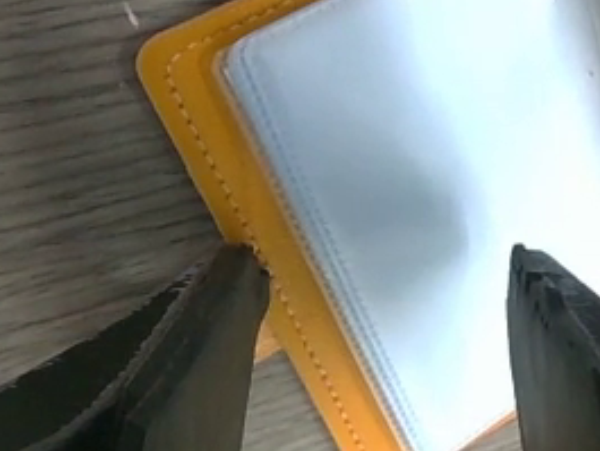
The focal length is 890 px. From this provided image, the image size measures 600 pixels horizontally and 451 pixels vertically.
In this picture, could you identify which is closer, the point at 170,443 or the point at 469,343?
the point at 170,443

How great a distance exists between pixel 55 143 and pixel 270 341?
0.169 ft

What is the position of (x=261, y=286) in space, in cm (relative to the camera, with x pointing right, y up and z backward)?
(-0.6, -1.0, -15.2)

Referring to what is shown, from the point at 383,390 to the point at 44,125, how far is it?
0.258ft

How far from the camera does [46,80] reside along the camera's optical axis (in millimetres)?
136

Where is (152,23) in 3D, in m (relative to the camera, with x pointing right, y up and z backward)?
(-0.022, 0.031, -0.137)

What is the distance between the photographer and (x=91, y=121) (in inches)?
5.52

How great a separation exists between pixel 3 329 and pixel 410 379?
73 millimetres

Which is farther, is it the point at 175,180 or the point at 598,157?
the point at 598,157

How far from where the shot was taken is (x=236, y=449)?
5.25 inches

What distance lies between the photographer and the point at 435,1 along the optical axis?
0.145 metres

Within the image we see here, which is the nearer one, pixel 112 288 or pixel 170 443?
pixel 170 443

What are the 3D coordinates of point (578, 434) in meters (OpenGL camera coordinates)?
(0.029, -0.022, -0.091)

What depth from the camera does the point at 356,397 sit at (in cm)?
17.2

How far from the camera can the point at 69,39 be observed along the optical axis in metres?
0.134

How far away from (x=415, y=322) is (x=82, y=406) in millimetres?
92

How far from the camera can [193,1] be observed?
0.138 metres

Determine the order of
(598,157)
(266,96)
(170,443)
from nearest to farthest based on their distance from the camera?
(170,443), (266,96), (598,157)

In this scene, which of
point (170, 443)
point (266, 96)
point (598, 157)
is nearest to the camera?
point (170, 443)

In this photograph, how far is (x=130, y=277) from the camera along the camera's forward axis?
15.2 cm

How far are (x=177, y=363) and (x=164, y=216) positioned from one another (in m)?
0.056

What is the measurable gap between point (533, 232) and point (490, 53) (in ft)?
0.125

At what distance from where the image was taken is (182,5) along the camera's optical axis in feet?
0.452
